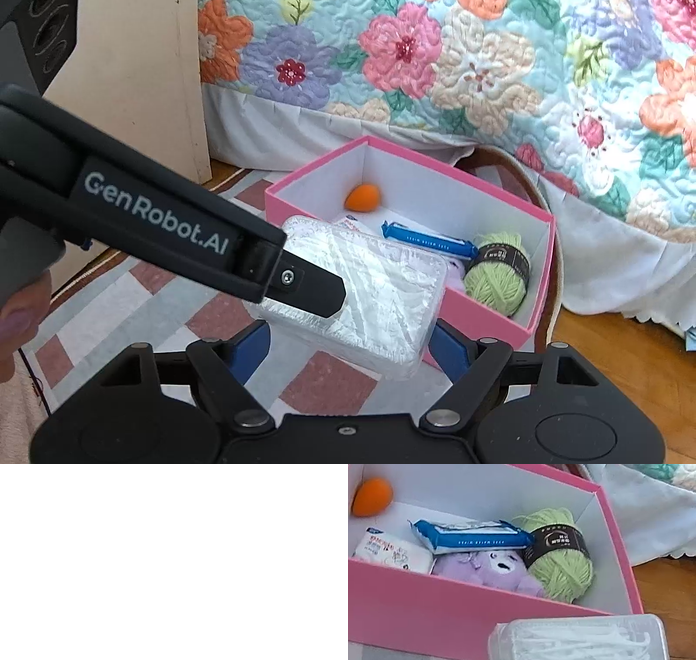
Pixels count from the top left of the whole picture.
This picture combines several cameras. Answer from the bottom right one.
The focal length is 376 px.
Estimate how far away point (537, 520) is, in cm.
41.7
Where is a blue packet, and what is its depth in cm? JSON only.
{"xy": [473, 536], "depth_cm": 36.6}
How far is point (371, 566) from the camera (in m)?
0.227
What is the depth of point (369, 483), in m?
0.364
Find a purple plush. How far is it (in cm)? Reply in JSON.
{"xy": [493, 574], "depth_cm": 36.7}
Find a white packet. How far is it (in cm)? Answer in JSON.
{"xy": [393, 551], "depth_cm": 34.6}
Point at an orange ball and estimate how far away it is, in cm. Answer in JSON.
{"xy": [373, 495], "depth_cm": 36.6}
